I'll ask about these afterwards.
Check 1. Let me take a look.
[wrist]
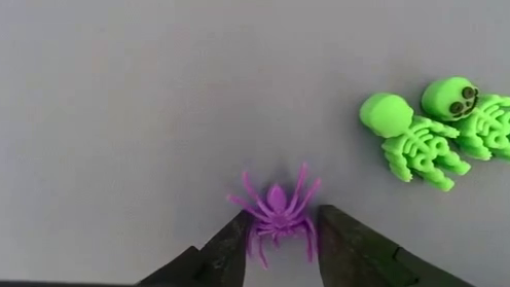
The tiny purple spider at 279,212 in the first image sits 104 mm from the camera.
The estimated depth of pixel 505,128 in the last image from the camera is 96 mm.
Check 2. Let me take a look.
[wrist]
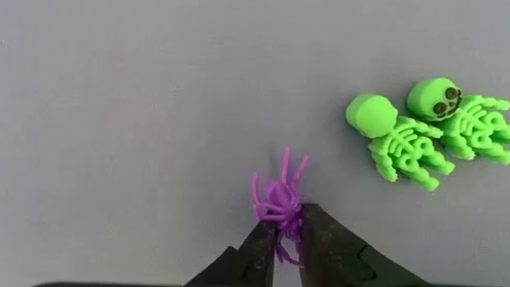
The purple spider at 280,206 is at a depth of 104 mm.
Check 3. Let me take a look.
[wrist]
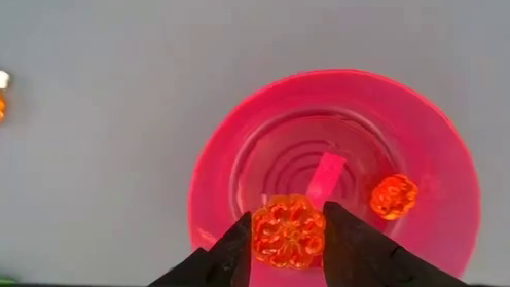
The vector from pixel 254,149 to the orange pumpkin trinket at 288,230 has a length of 77 mm.
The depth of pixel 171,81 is 181 mm.
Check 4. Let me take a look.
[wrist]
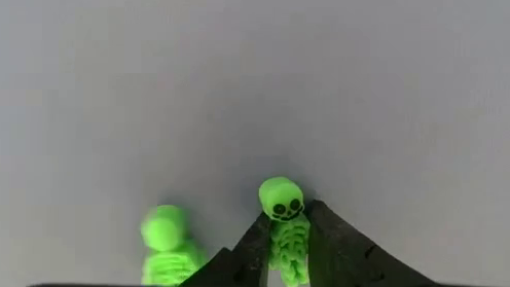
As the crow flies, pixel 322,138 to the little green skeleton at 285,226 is 30 mm.
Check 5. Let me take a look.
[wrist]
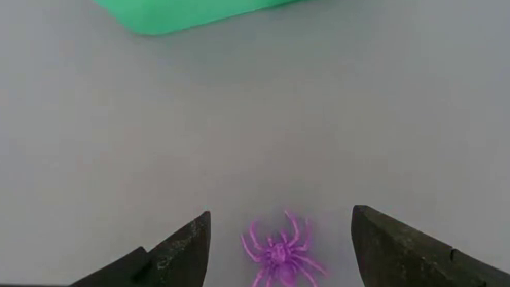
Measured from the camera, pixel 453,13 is 142 mm away.
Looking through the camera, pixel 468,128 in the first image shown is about 96 mm away.
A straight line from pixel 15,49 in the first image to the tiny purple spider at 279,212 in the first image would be 93 mm long.
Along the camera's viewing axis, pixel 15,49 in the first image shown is 97 mm out.
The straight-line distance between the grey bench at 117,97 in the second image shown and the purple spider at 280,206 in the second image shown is 60 mm.
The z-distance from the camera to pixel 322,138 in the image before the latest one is 108 mm.
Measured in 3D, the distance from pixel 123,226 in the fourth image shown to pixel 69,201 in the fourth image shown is 20 mm.
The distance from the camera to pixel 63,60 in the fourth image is 96 mm.
